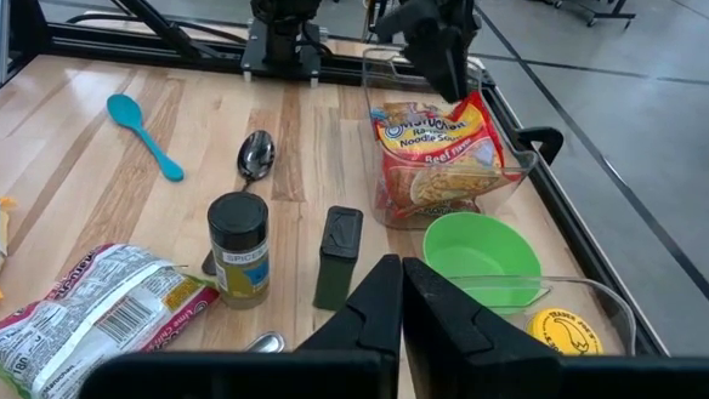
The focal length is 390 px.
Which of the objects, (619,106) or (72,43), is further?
(619,106)

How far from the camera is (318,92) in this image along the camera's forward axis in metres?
0.650

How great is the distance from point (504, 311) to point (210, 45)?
60.4cm

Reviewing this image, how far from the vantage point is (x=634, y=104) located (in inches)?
115.53

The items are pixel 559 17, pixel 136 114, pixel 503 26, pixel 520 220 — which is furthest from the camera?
pixel 559 17

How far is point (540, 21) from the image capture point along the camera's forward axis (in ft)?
13.341

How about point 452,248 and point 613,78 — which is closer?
point 452,248

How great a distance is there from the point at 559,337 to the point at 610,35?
493.8cm

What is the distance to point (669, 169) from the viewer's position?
7.708 feet

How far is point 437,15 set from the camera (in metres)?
0.363

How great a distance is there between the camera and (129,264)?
1.067 ft

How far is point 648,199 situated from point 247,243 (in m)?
2.463

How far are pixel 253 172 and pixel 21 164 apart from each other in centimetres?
24.9

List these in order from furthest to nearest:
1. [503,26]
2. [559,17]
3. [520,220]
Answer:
[559,17] > [503,26] > [520,220]

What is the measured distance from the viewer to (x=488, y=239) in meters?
0.427

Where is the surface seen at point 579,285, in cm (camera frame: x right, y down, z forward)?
(25.2, 9.6, 43.0)

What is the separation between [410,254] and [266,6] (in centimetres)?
42.0

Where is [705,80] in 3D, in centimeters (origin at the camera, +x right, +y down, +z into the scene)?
(320.3, -108.5, 349.3)

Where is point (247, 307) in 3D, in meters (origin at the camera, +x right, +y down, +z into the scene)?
(-0.096, 0.097, 0.354)

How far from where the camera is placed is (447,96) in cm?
42.7

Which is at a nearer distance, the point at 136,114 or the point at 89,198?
the point at 89,198

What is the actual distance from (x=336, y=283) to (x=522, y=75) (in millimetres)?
3137

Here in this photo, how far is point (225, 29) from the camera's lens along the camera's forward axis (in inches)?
29.65
